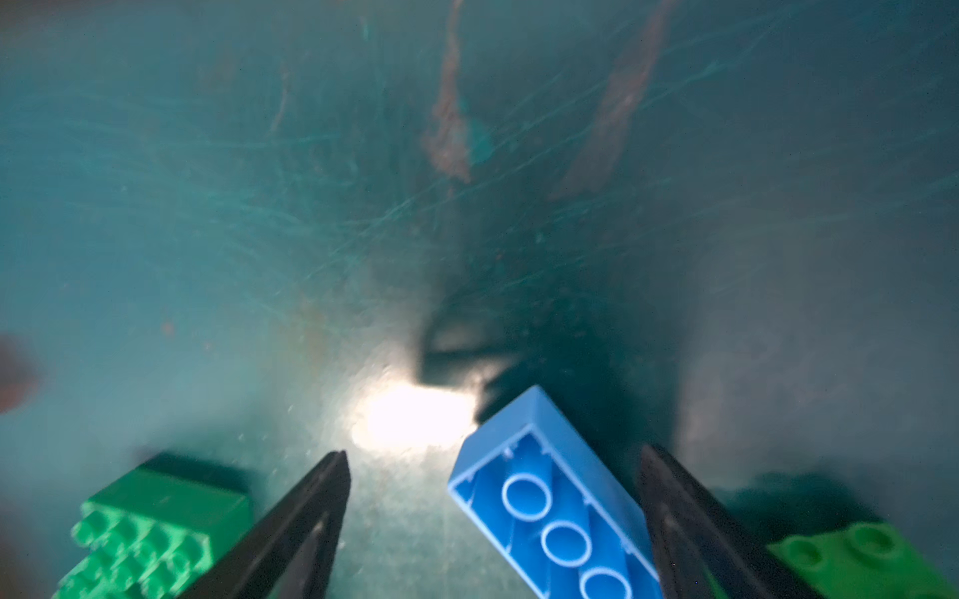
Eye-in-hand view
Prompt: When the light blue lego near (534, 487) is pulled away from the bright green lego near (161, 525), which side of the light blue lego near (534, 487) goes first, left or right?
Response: right

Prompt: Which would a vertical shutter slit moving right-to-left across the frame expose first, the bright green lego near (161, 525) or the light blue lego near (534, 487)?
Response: the light blue lego

